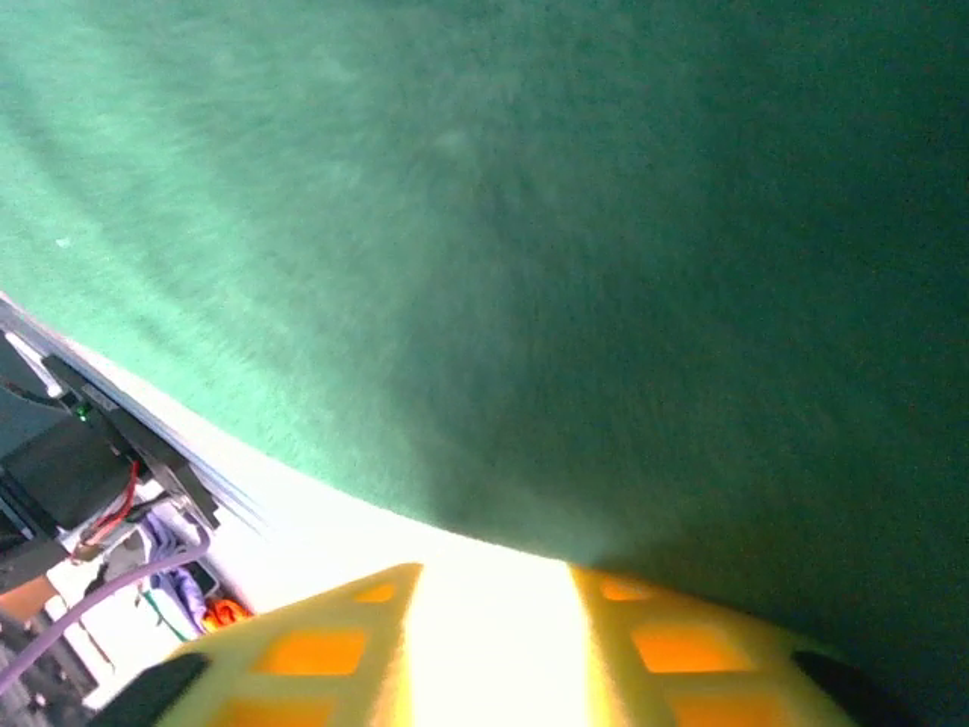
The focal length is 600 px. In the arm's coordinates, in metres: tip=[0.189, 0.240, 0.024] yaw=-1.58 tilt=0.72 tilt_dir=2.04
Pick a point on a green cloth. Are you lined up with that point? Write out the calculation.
Green cloth: at (586, 280)
Where the gripper would land if lowered vertically: (551, 520)
Offset right in the image: about 0.001 m
Offset up in the image: about 0.050 m
Image right, in the arm's axes = (cos(yaw), sin(yaw)) = (cos(-1.58), sin(-1.58)) = (-0.009, -1.000)
Image up, in the arm's axes = (-sin(yaw), cos(yaw)) = (1.000, -0.009)
Move = offset right * image right + offset up * image up = 0.001 * (-0.009, -1.000) + 0.050 * (1.000, -0.009) = (0.050, -0.001) m
Goal = tip + move = (0.189, 0.240) + (0.050, -0.001) = (0.239, 0.239) m
Distance to move = sqrt(0.050^2 + (-0.001)^2) = 0.050 m
Lined up (within 0.02 m)? 0.050 >= 0.02, so no
